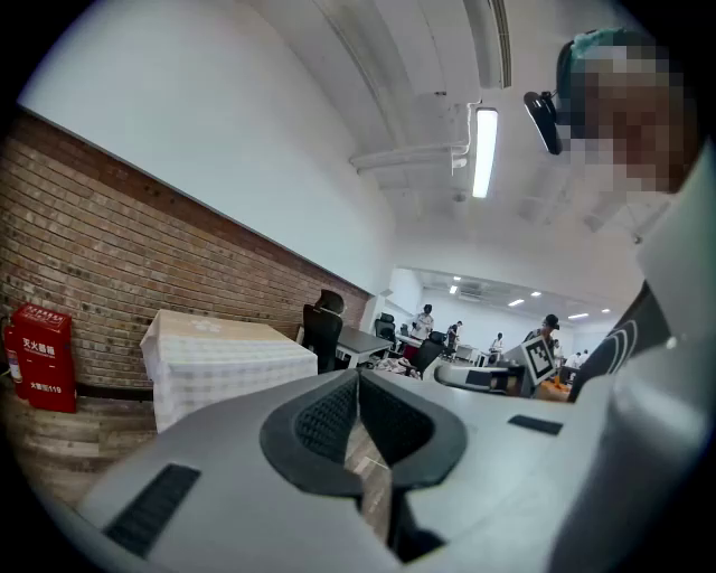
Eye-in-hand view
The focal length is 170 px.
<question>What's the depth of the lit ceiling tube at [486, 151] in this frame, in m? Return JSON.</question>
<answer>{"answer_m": 1.12}</answer>
